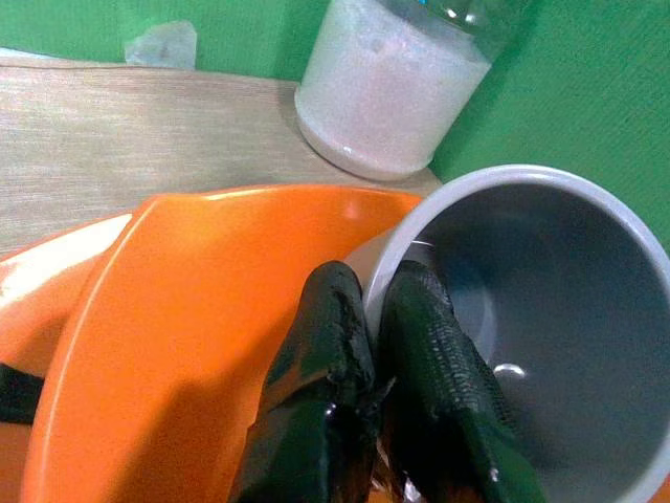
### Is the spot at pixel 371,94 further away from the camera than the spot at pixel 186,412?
yes

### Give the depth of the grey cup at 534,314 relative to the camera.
~13.2 centimetres

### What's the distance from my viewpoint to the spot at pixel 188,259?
~12.9 centimetres

